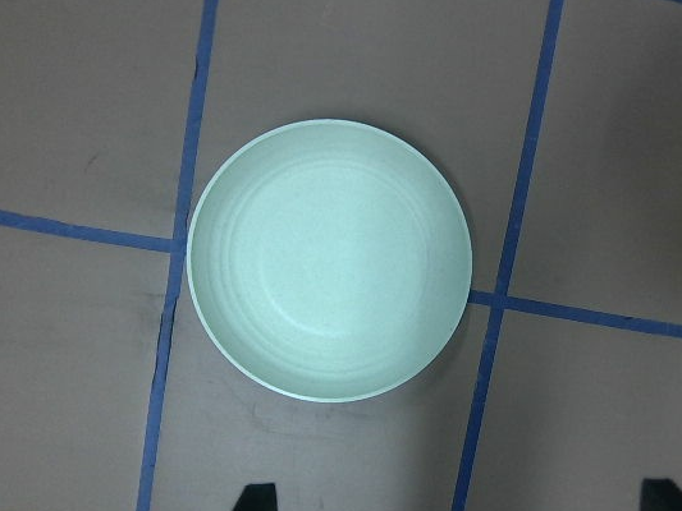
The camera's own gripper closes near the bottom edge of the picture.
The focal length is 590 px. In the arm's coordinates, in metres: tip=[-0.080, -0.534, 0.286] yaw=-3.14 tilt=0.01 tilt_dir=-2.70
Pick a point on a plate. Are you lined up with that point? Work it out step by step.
Plate: pixel (330, 245)
Where the gripper would land: (422, 322)
Gap right in the picture: about -0.067 m
Gap up in the picture: about 0.057 m
Picture right, in the arm's axes = (cos(yaw), sin(yaw)) = (cos(-3.14), sin(-3.14)) = (-1.000, -0.002)
Picture up, in the arm's axes = (-sin(yaw), cos(yaw)) = (0.002, -1.000)
Move = gap right * picture right + gap up * picture up = -0.067 * (-1.000, -0.002) + 0.057 * (0.002, -1.000) = (0.067, -0.057) m
New position = tip + move = (-0.080, -0.534) + (0.067, -0.057) = (-0.013, -0.591) m
Distance to move = sqrt(0.067^2 + (-0.057)^2) = 0.088 m
Lined up (within 0.02 m)? 0.088 >= 0.02, so no
